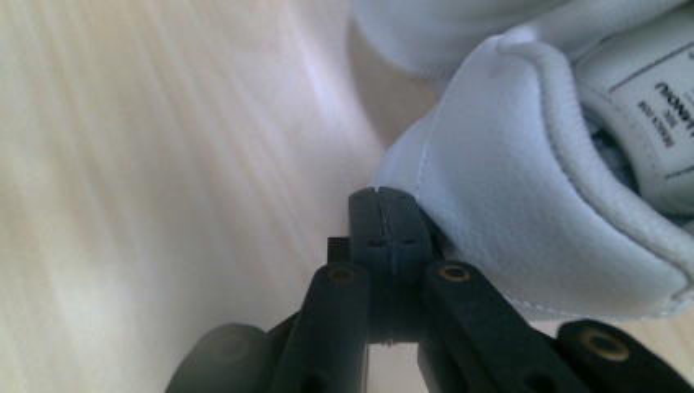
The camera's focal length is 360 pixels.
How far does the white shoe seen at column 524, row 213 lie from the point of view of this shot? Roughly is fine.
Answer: 7 cm
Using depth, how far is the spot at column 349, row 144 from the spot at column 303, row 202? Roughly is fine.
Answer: 4 cm
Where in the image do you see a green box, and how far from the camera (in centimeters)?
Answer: I don't see the green box anywhere in the frame.
